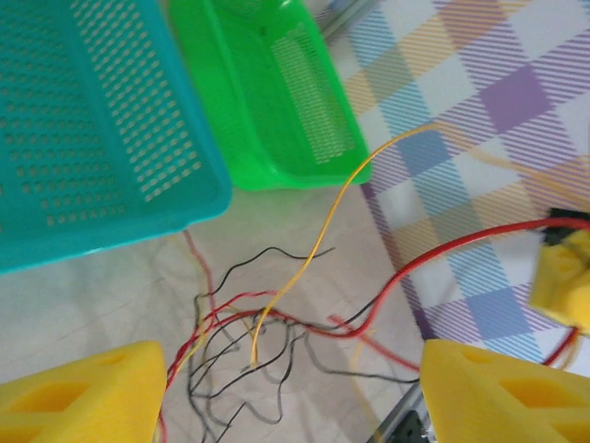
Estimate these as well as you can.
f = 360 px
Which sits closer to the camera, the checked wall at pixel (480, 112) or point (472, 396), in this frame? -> Should be point (472, 396).
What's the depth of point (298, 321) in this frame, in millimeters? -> That's 468 mm.
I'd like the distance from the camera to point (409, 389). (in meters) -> Somewhere near 0.596 m.
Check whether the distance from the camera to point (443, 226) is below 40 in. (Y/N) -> Y
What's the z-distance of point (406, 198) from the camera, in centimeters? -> It's roughly 76.2 cm from the lens.
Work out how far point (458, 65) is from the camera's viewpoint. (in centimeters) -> Maybe 66.8 cm.
